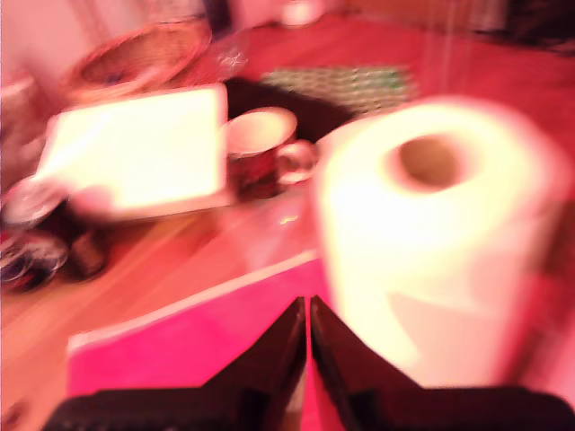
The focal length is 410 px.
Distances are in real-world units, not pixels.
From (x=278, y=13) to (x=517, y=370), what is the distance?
0.79 meters

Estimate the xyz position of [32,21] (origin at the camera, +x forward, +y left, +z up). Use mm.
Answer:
(592, 381, 290)

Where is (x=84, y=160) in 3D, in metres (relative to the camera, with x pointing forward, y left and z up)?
(0.468, 0.239, 0.069)

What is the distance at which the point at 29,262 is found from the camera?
42.1cm

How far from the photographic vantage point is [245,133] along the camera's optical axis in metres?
0.47

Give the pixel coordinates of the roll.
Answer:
(432, 259)

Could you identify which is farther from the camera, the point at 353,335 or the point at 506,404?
the point at 353,335

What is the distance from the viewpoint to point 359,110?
568 millimetres

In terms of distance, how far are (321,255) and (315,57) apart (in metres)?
0.46

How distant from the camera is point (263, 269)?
417 mm

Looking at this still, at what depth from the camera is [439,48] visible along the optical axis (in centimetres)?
70.4

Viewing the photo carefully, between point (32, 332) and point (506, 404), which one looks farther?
point (32, 332)

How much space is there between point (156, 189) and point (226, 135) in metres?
0.10

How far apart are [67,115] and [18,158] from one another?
101 millimetres

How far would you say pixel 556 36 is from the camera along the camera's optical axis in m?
0.29

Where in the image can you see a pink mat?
[198,342]

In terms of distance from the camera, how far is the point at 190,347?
0.37 m

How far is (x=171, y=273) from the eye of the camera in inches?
17.05

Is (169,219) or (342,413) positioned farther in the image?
(169,219)
